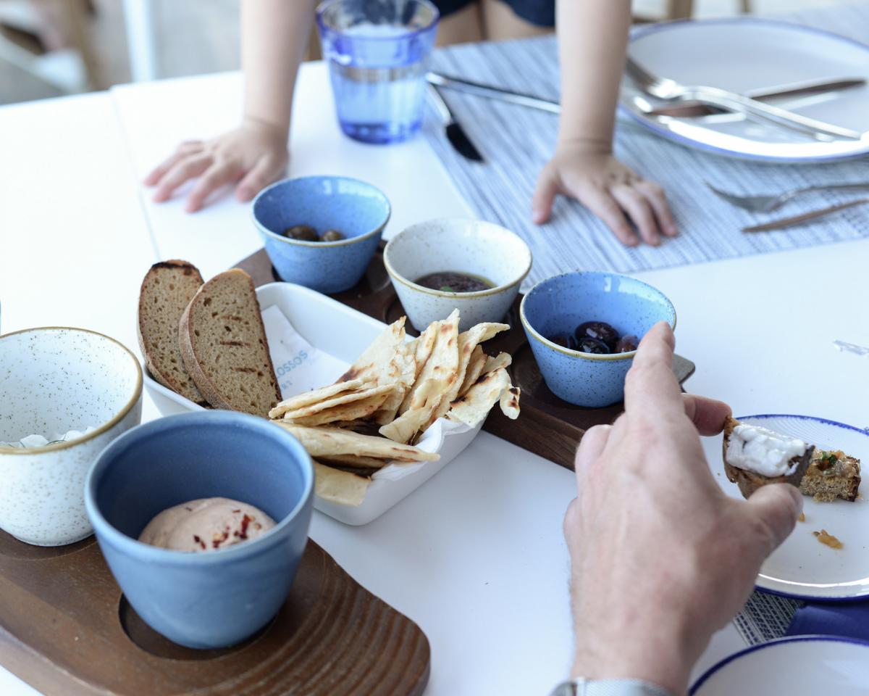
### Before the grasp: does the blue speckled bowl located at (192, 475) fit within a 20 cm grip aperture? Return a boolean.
true

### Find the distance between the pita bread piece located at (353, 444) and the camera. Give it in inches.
That's 27 in.

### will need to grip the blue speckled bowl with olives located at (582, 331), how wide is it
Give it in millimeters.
Around 80 mm, I'd say.

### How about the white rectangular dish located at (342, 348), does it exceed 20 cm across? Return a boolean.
false

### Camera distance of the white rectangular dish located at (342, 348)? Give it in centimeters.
About 84 cm.

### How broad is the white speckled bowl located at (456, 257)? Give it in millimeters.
90 mm wide.

